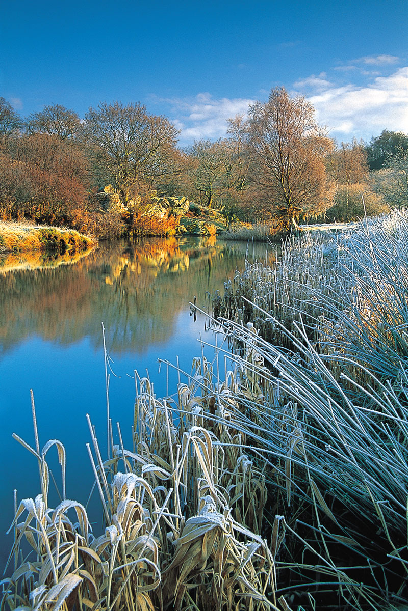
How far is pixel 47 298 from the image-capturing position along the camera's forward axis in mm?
7148

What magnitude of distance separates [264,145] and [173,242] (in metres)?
6.21

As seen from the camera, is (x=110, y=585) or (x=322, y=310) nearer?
(x=110, y=585)

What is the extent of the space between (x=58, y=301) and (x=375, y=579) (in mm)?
6555

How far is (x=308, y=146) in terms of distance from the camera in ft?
55.4

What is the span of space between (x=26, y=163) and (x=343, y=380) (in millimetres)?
17547

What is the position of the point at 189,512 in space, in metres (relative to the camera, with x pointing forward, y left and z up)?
(1.36, 0.05, -0.69)

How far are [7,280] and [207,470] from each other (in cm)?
849

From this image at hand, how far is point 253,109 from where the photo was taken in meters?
17.5

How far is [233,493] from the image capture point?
1.47m

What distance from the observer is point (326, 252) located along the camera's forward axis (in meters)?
7.39

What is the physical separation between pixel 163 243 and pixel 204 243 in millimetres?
1906

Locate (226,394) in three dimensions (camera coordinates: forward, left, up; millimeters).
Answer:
(1381, -75, -301)

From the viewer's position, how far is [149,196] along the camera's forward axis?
21547mm

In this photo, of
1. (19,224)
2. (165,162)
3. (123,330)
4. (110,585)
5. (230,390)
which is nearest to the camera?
(110,585)

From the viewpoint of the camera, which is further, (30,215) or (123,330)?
(30,215)

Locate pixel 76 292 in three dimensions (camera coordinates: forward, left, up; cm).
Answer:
(768, 238, 25)

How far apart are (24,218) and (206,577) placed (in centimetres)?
1735

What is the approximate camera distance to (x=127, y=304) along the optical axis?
22.3 feet

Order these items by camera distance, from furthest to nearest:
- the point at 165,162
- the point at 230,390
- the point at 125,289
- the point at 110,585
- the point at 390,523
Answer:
the point at 165,162, the point at 125,289, the point at 230,390, the point at 390,523, the point at 110,585

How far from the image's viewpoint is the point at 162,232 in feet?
75.2

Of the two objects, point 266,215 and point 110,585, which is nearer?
point 110,585

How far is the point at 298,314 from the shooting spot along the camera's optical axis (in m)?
4.15
